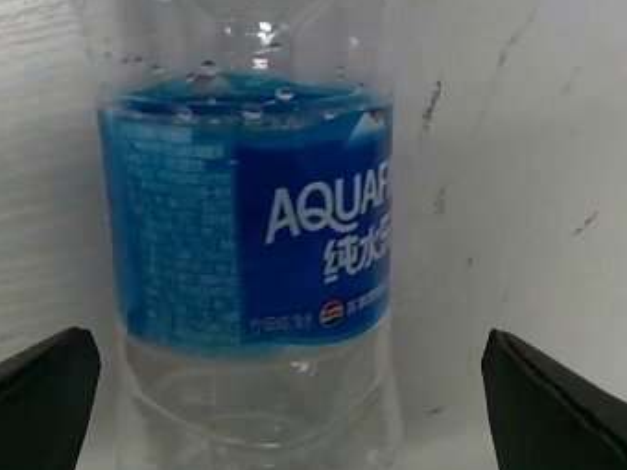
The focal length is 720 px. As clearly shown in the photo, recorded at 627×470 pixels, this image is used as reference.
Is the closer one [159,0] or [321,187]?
[321,187]

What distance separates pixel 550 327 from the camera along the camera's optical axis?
8.67 inches

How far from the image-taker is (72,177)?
175 millimetres

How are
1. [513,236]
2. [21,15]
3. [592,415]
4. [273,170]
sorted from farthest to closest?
[513,236], [21,15], [273,170], [592,415]

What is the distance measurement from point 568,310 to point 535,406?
0.367 ft

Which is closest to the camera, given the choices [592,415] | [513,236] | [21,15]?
[592,415]

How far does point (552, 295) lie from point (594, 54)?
7.0 centimetres

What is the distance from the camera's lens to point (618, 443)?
0.286ft

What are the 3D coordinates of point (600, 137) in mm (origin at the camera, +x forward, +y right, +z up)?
(202, 80, 27)

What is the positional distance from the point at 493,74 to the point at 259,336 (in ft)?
0.327

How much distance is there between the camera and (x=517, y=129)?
0.195 metres

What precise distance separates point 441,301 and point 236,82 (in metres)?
0.107

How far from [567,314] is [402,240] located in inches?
2.42

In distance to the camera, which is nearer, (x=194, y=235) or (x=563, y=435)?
(x=563, y=435)

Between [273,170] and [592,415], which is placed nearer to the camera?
[592,415]

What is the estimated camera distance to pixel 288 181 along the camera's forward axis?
0.123 meters

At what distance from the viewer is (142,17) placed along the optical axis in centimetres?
16.6

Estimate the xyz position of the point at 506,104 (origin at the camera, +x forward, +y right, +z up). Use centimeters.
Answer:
(19.2, 5.1, 3.4)

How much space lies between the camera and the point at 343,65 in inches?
7.07

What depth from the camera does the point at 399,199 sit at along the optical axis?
0.640 ft

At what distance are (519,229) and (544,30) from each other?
54mm

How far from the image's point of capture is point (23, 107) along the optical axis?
167 mm

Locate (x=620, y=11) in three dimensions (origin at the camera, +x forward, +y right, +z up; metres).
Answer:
(0.191, 0.081, 0.058)
